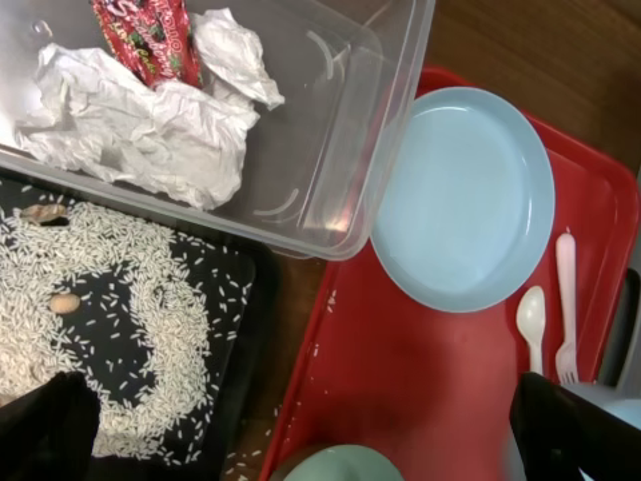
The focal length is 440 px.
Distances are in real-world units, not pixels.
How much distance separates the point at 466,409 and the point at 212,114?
1.083ft

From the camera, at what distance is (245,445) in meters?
0.328

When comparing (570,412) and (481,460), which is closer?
(570,412)

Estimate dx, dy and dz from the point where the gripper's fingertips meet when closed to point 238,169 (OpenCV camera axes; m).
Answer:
(-0.050, -0.081, 0.190)

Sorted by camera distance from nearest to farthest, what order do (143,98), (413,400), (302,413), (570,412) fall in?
1. (570,412)
2. (143,98)
3. (302,413)
4. (413,400)

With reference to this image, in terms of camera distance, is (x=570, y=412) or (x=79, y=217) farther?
(x=79, y=217)

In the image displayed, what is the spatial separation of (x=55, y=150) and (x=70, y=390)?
8.15 inches

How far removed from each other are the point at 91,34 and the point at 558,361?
0.478 meters

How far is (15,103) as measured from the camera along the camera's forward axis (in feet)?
0.878

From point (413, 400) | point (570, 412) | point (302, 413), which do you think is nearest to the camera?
point (570, 412)

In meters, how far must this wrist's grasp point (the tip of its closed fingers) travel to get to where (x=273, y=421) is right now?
0.265

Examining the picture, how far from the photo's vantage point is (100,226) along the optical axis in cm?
28.9

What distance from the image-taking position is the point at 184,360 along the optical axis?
31.1 centimetres

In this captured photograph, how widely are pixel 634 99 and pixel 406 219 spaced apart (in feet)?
0.969

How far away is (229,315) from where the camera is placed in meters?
0.321

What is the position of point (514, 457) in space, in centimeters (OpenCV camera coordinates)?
(18.4, 20.6, 41.4)

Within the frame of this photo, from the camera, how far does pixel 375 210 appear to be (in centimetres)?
24.6

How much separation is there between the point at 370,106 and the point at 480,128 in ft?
0.364

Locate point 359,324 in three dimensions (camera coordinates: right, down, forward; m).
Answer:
(0.032, 0.068, 0.356)

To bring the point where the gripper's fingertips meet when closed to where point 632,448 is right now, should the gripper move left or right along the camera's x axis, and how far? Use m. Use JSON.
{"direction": "right", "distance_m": 0.049}

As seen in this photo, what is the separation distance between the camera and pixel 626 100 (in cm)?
44.8

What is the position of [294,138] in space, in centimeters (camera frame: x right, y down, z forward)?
(-2.0, -7.8, 33.1)

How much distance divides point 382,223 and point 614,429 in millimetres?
288

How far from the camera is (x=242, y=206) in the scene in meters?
0.319

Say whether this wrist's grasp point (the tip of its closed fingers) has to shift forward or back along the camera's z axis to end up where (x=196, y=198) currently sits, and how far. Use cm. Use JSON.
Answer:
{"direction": "forward", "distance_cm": 18.3}

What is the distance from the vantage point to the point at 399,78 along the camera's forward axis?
0.251 metres

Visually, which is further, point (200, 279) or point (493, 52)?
point (493, 52)
